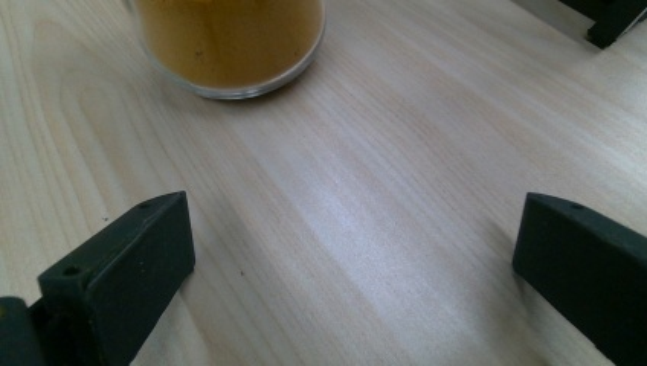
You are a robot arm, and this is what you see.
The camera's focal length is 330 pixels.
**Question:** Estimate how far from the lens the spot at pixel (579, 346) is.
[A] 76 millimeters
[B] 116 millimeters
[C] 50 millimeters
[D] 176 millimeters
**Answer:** A

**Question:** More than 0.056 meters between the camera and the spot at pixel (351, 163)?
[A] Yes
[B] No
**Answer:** A

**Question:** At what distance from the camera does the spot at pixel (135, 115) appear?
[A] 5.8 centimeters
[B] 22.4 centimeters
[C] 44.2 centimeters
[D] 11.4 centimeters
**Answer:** D

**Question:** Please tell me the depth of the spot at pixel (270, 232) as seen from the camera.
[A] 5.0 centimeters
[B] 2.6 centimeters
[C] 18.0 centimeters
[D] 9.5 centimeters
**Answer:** D

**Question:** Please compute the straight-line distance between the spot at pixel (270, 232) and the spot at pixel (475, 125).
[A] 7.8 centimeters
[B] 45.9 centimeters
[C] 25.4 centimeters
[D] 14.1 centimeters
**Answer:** A

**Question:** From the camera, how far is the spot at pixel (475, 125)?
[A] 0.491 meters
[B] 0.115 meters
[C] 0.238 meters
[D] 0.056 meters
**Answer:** B

